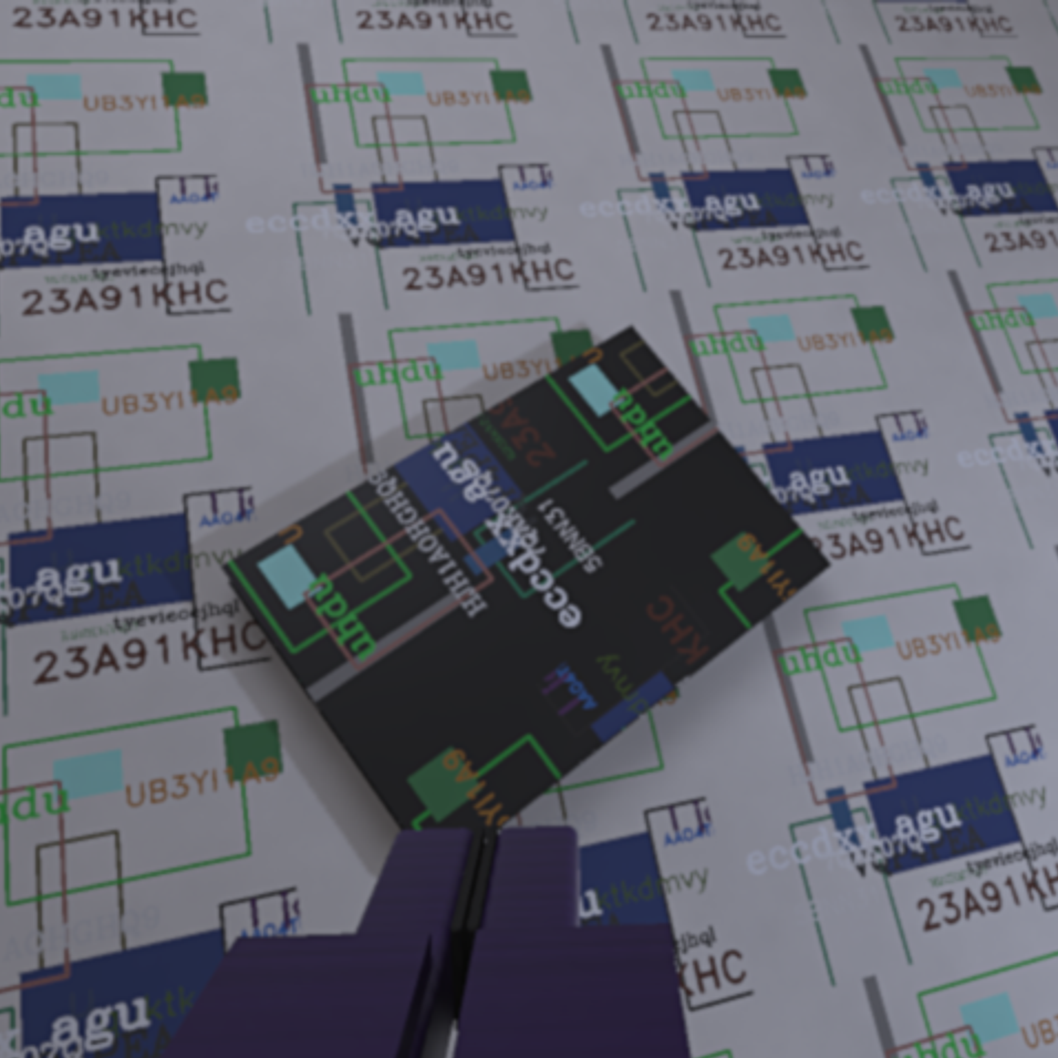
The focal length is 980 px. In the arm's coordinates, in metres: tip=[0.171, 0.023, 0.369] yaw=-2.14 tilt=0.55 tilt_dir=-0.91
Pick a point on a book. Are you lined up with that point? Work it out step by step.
Book: pixel (525, 585)
Going straight down, the gripper lands at: (423, 901)
Offset right in the picture ≈ 0.039 m
Offset up in the picture ≈ 0.130 m
Picture right, in the arm's axes = (cos(yaw), sin(yaw)) = (cos(-2.14), sin(-2.14)) = (-0.539, -0.842)
Picture up, in the arm's axes = (-sin(yaw), cos(yaw)) = (0.842, -0.539)
Move = offset right · picture right + offset up · picture up = 0.039 · (-0.539, -0.842) + 0.130 · (0.842, -0.539) = (0.088, -0.103) m
Target = tip + move = (0.171, 0.023) + (0.088, -0.103) = (0.259, -0.080) m
Distance to move = √(0.088² + (-0.103)²) = 0.135 m
Lined up (within 0.02 m)? 0.135 ≥ 0.02, so no
